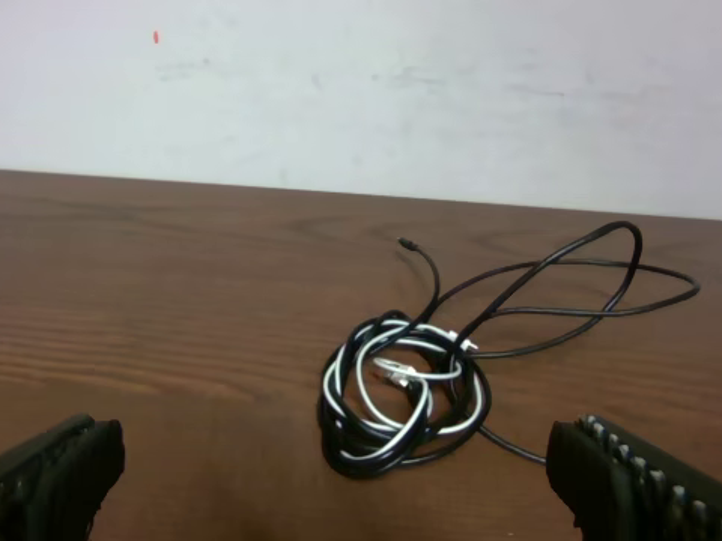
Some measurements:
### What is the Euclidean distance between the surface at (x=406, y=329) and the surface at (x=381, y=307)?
about 6 centimetres

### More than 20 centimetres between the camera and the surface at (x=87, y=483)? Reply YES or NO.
NO

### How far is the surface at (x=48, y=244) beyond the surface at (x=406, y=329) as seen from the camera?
about 10 centimetres

